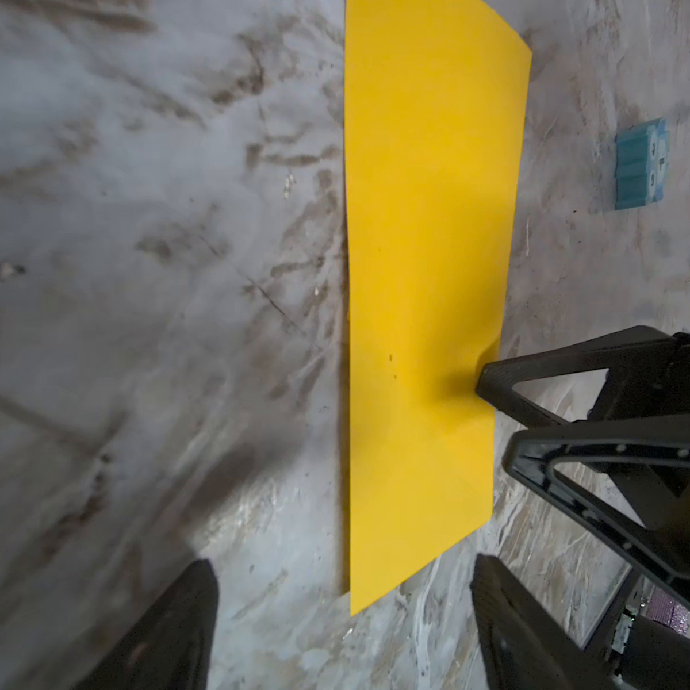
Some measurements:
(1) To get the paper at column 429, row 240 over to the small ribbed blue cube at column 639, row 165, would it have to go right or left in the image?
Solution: right
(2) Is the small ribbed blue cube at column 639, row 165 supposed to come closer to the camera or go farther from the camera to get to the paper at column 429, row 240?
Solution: closer
